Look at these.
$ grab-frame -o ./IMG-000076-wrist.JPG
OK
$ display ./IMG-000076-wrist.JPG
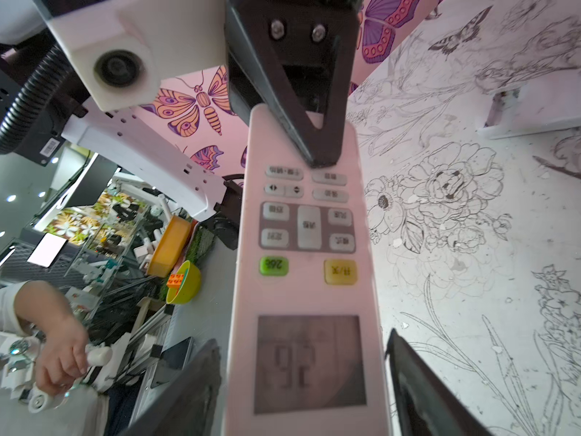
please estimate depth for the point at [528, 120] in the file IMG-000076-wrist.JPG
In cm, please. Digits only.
22.0
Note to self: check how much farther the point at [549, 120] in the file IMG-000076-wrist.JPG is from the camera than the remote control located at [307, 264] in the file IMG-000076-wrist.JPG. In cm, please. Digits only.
11.7
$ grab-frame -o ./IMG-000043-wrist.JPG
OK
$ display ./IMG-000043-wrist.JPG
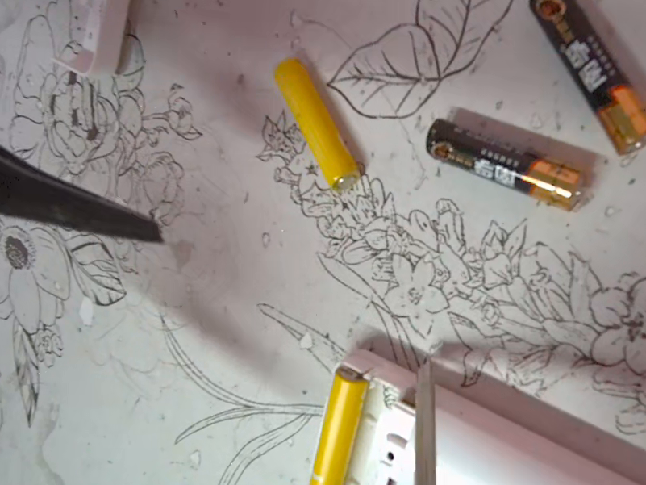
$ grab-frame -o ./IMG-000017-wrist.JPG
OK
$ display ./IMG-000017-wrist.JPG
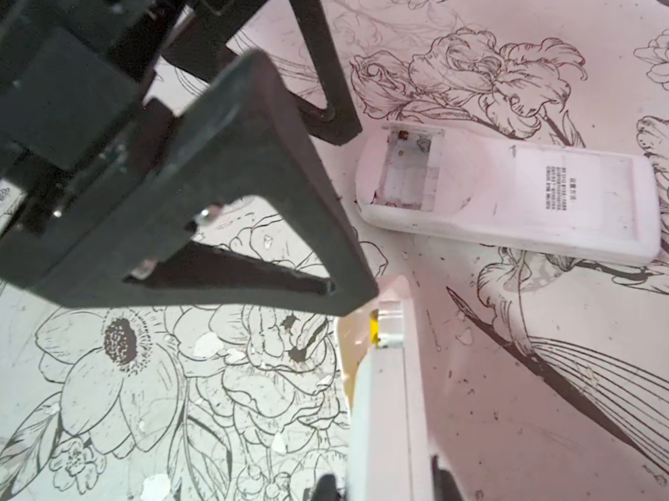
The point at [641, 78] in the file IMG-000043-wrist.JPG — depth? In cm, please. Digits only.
12.0
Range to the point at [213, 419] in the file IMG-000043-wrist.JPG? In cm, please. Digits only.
21.8
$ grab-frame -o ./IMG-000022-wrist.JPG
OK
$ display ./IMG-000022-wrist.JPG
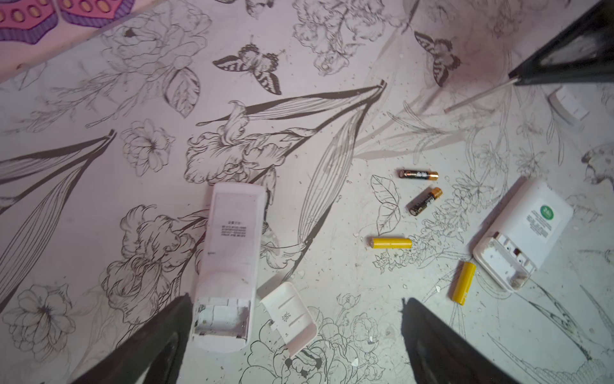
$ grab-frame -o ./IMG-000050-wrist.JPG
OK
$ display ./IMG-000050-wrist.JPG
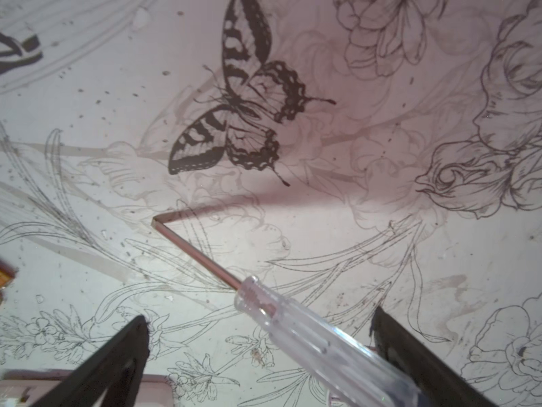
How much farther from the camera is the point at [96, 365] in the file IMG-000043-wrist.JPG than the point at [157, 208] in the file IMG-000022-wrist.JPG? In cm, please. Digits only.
3.6
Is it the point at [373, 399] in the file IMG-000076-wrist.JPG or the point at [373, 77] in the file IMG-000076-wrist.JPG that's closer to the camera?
point at [373, 399] in the file IMG-000076-wrist.JPG
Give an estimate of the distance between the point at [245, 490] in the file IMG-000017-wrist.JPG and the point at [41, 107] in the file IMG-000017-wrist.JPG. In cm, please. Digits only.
15.8
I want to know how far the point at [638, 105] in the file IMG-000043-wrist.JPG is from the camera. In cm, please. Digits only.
11.4
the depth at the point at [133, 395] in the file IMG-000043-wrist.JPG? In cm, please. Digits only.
25.0
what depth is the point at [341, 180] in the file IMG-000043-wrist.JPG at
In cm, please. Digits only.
17.0
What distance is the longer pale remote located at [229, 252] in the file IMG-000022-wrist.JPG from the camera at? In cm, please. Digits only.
21.2
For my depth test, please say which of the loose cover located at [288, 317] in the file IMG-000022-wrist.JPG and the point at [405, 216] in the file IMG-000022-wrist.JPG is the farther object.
point at [405, 216] in the file IMG-000022-wrist.JPG
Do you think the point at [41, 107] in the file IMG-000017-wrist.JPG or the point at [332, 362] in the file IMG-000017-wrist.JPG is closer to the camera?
point at [41, 107] in the file IMG-000017-wrist.JPG
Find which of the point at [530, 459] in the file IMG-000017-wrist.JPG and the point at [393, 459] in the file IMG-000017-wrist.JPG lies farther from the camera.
point at [530, 459] in the file IMG-000017-wrist.JPG
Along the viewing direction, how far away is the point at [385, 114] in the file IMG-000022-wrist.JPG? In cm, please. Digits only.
28.1
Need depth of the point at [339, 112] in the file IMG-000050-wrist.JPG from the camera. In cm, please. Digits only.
11.8
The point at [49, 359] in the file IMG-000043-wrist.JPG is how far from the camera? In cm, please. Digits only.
29.3
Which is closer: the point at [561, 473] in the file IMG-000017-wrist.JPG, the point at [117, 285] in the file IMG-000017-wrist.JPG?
point at [117, 285] in the file IMG-000017-wrist.JPG
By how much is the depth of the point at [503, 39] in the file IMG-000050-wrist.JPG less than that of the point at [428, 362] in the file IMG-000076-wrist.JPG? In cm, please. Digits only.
10.4
